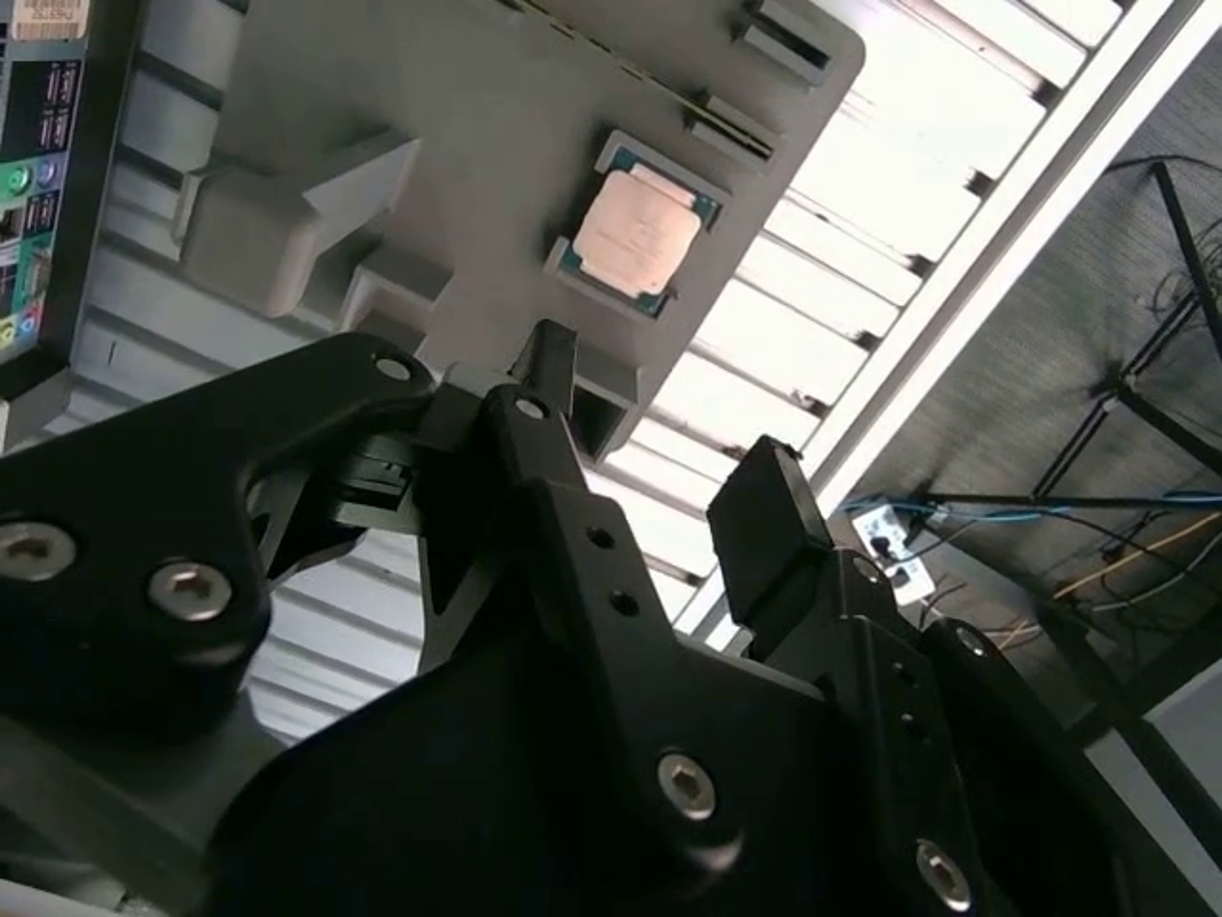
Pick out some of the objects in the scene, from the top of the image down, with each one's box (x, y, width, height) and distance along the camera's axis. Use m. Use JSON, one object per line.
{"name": "gray plastic tray", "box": [218, 0, 647, 457], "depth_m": 0.302}
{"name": "computer processor chip", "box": [573, 164, 130, 136], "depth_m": 0.309}
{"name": "white power strip", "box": [852, 506, 84, 102], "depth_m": 1.350}
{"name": "black metal stand", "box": [1039, 608, 183, 259], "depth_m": 1.069}

